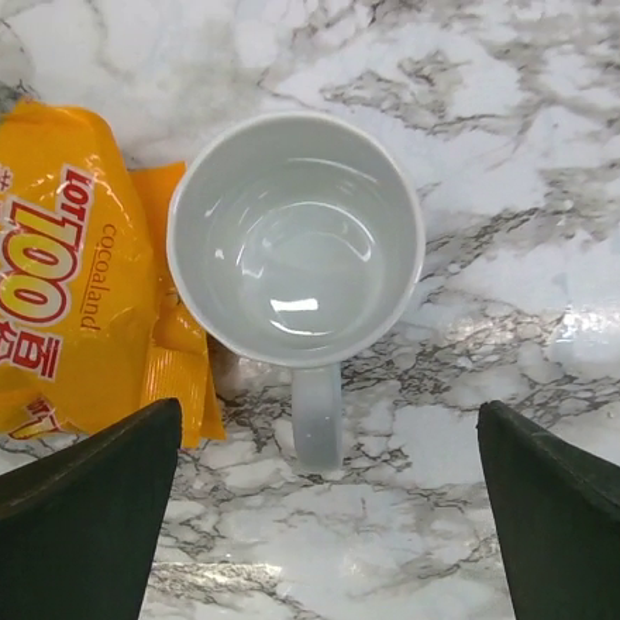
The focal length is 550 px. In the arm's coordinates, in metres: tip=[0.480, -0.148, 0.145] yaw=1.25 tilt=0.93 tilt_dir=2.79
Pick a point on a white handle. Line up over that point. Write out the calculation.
White handle: pixel (314, 388)
Spot straight below the gripper: (329, 405)
Error right in the picture ≈ -0.005 m
Error up in the picture ≈ 0.007 m
Picture right, in the arm's axes = (cos(yaw), sin(yaw)) = (cos(1.25), sin(1.25)) = (0.315, 0.949)
Picture up, in the arm's axes = (-sin(yaw), cos(yaw)) = (-0.949, 0.315)
Move = error right · picture right + error up · picture up = -0.005 · (0.315, 0.949) + 0.007 · (-0.949, 0.315) = (-0.008, -0.003) m
New position = tip + move = (0.480, -0.148) + (-0.008, -0.003) = (0.472, -0.151) m
Length of the move = √((-0.008)² + (-0.003)²) = 0.009 m
Lined up to begin with (within 0.02 m)? 0.009 < 0.02, so yes
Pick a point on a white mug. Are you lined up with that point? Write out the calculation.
White mug: pixel (296, 236)
Spot straight below the gripper: (329, 405)
Error right in the picture ≈ -0.016 m
Error up in the picture ≈ 0.081 m
Picture right, in the arm's axes = (cos(yaw), sin(yaw)) = (cos(1.25), sin(1.25)) = (0.315, 0.949)
Picture up, in the arm's axes = (-sin(yaw), cos(yaw)) = (-0.949, 0.315)
Move = error right · picture right + error up · picture up = -0.016 · (0.315, 0.949) + 0.081 · (-0.949, 0.315) = (-0.082, 0.010) m
New position = tip + move = (0.480, -0.148) + (-0.082, 0.010) = (0.398, -0.138) m
Length of the move = √((-0.082)² + 0.010²) = 0.083 m
Lined up (within 0.02 m)? 0.083 ≥ 0.02, so no
